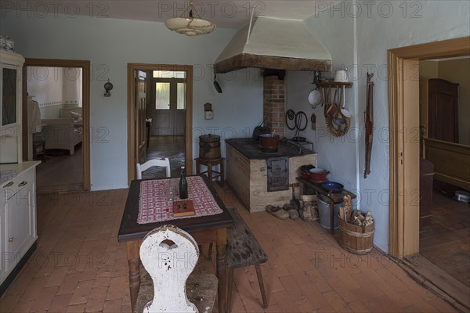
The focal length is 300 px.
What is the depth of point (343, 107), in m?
3.310
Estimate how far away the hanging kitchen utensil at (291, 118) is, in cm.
485.2
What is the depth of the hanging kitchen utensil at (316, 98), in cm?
396.5
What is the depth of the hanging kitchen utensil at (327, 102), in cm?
366.6
